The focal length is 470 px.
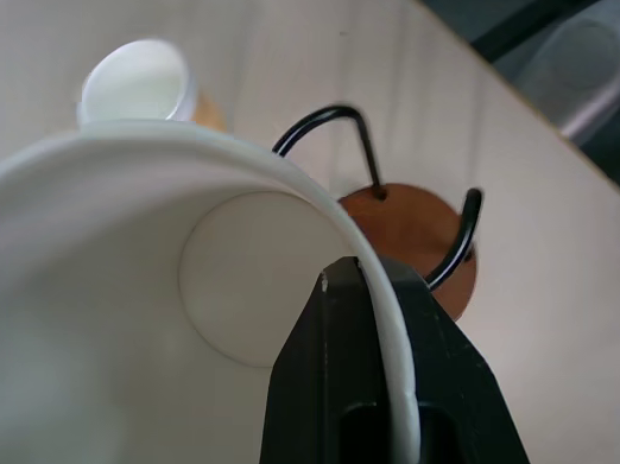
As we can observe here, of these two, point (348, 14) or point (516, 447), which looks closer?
point (516, 447)

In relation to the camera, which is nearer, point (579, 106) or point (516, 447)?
point (516, 447)

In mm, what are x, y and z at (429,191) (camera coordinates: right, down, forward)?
(73, -25, 287)

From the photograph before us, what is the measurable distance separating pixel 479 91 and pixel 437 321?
0.892 ft

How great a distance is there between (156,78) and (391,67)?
155 mm

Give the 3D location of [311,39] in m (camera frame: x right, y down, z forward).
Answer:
(0.001, -0.140, 0.340)

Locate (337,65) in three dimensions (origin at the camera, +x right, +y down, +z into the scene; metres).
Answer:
(0.020, -0.117, 0.330)

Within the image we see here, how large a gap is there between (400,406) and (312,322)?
17 mm

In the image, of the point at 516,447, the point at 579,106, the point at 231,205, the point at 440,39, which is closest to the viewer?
the point at 516,447

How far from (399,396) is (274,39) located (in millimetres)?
336

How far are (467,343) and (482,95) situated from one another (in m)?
0.272

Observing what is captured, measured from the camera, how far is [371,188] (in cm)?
29.6

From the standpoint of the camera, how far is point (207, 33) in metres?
0.365

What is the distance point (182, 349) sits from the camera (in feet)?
0.466

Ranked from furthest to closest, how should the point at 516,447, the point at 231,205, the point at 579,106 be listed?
the point at 579,106 → the point at 231,205 → the point at 516,447

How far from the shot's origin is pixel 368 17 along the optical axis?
33.3 centimetres

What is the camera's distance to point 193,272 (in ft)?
0.465

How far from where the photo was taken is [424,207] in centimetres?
28.4

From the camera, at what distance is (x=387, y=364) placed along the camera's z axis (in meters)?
0.060

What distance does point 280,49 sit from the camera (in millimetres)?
345

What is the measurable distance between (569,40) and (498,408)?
46.9 cm

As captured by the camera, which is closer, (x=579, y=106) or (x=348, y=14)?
(x=348, y=14)

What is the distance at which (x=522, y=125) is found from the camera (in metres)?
0.289
